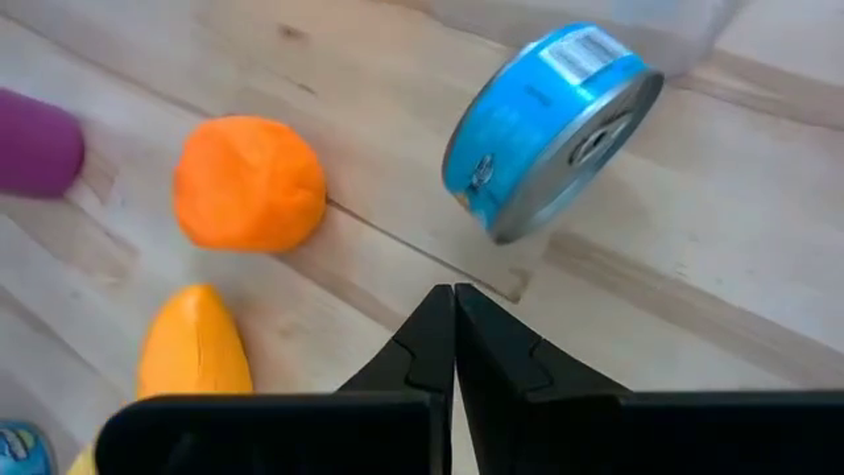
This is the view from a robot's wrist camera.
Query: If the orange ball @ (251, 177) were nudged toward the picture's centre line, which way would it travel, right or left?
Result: Right.
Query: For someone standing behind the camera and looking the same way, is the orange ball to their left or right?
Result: Left.
